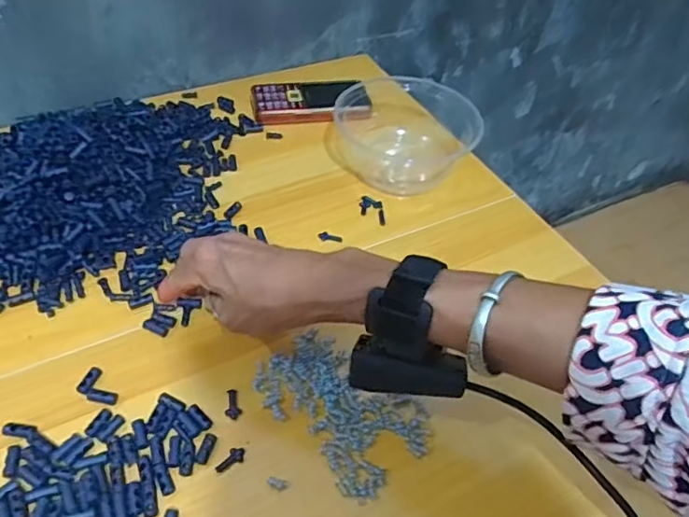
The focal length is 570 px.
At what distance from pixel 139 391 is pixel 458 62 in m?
0.658

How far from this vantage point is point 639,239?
4.382ft

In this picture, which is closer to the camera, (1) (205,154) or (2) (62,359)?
(2) (62,359)

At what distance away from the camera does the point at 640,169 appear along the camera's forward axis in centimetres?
132.5

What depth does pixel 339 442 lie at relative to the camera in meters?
0.367

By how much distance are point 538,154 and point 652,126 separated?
335mm

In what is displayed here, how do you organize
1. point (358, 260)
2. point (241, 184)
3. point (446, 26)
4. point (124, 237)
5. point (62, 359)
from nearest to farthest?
point (358, 260), point (62, 359), point (124, 237), point (241, 184), point (446, 26)

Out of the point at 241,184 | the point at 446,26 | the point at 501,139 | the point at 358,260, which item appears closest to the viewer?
the point at 358,260

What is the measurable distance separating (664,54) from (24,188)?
110.2 cm

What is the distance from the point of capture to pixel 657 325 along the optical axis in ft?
0.824

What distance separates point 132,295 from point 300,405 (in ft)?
0.524

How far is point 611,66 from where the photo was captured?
1.004 metres

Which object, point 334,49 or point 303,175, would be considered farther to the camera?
point 334,49

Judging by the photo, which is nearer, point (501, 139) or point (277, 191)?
point (277, 191)

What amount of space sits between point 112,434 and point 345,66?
0.526 metres

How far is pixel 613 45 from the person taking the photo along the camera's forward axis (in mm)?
967

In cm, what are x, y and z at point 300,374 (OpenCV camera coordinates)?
(-3.1, 8.1, 39.8)

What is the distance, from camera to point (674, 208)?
133.8cm

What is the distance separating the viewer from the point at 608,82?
41.09 inches

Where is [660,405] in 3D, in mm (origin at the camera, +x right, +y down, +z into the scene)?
(137, 64, 247)

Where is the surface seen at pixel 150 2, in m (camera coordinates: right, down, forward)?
(-0.197, -0.261, 0.579)

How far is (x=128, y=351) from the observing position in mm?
403

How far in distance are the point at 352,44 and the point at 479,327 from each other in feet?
1.744
